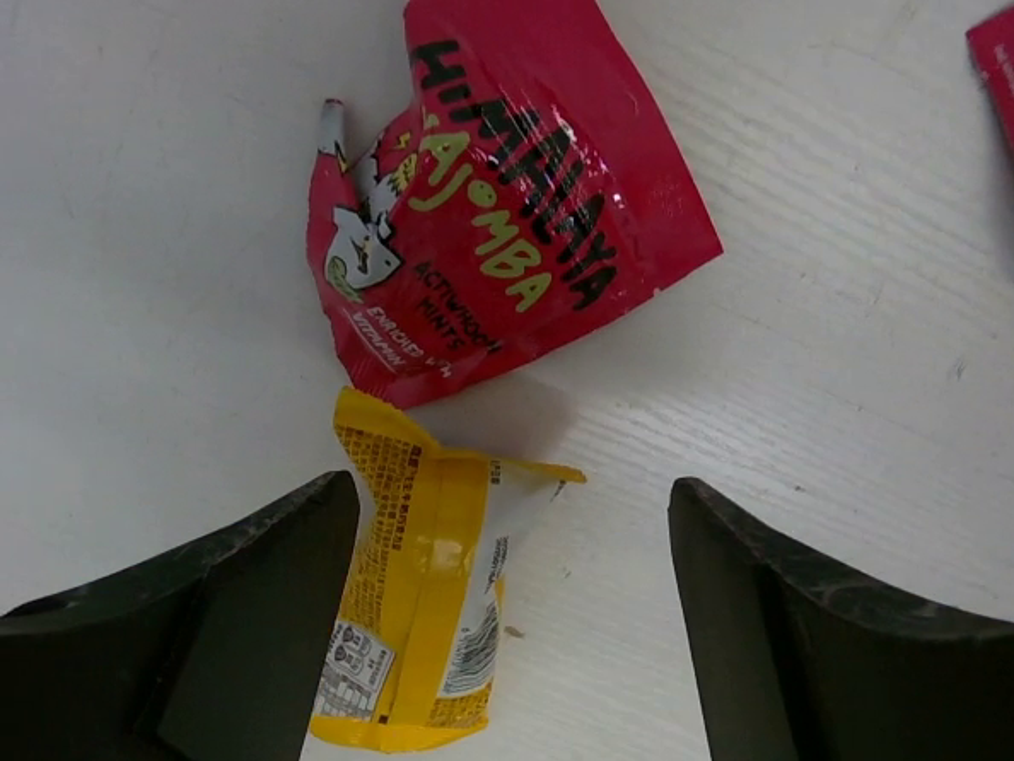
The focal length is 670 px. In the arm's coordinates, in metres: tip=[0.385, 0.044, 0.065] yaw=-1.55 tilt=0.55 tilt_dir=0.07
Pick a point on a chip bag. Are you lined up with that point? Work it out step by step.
Chip bag: pixel (524, 205)
Where the gripper would land: (515, 456)
Offset right in the picture ≈ 0.003 m
Offset up in the picture ≈ 0.061 m
Picture right, in the arm's axes = (cos(yaw), sin(yaw)) = (cos(-1.55), sin(-1.55)) = (0.021, -1.000)
Picture up, in the arm's axes = (-sin(yaw), cos(yaw)) = (1.000, 0.021)
Move = offset right × picture right + offset up × picture up = 0.003 × (0.021, -1.000) + 0.061 × (1.000, 0.021) = (0.061, -0.002) m
Goal = tip + move = (0.385, 0.044) + (0.061, -0.002) = (0.446, 0.042) m
Length of the move = √(0.061² + (-0.002)²) = 0.061 m
Lined up (within 0.02 m)? 0.061 ≥ 0.02, so no
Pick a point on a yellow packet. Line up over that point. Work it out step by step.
Yellow packet: pixel (407, 673)
Where the gripper would land: (515, 456)
Offset right in the picture ≈ -0.032 m
Offset up in the picture ≈ -0.070 m
Picture right, in the arm's axes = (cos(yaw), sin(yaw)) = (cos(-1.55), sin(-1.55)) = (0.021, -1.000)
Picture up, in the arm's axes = (-sin(yaw), cos(yaw)) = (1.000, 0.021)
Move = offset right × picture right + offset up × picture up = -0.032 × (0.021, -1.000) + (-0.070) × (1.000, 0.021) = (-0.071, 0.031) m
Goal = tip + move = (0.385, 0.044) + (-0.071, 0.031) = (0.314, 0.075) m
Length of the move = √((-0.071)² + 0.031²) = 0.077 m
Already lined up (within 0.02 m)? 0.077 ≥ 0.02, so no
